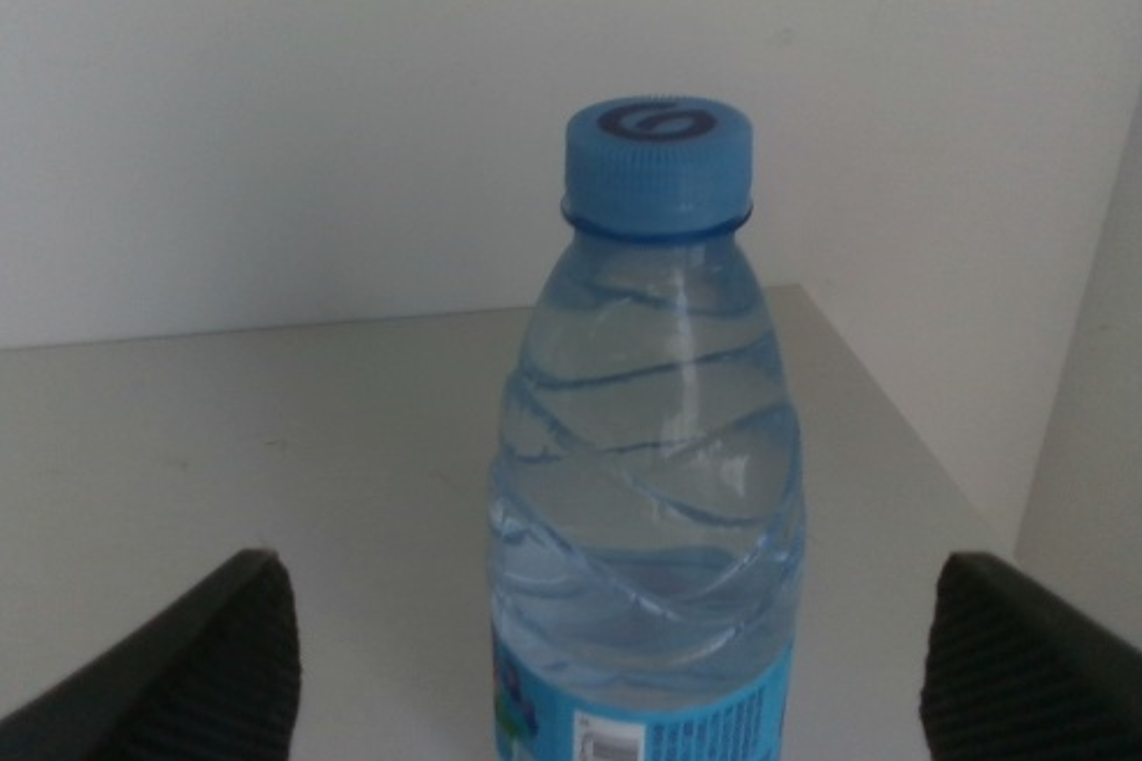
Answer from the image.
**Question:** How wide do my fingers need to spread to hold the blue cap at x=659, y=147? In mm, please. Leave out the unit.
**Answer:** 33

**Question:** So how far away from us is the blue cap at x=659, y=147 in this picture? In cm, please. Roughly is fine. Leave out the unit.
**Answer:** 17

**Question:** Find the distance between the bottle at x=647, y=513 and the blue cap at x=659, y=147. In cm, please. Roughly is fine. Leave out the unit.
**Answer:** 7

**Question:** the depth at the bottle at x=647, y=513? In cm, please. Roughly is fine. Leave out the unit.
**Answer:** 20

